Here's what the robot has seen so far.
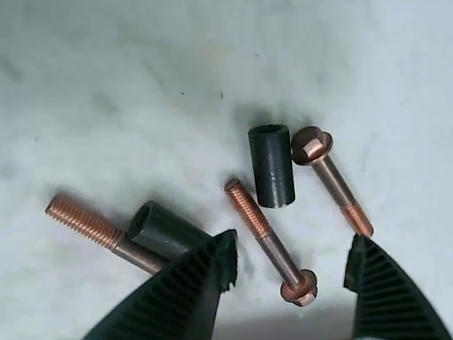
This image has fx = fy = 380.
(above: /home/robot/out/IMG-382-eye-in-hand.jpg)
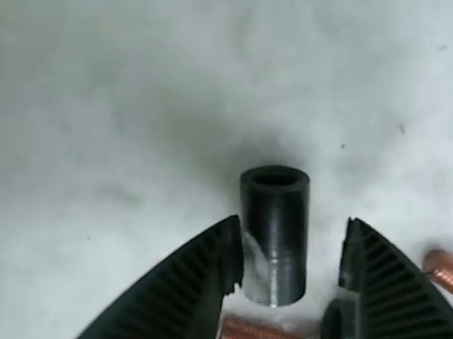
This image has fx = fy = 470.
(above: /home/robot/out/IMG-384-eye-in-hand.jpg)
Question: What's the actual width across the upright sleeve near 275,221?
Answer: 18 mm

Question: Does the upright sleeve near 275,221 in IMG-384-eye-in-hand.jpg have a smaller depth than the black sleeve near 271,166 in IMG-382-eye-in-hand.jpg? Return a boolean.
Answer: true

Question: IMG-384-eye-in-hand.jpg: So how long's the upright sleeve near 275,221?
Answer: 40 mm

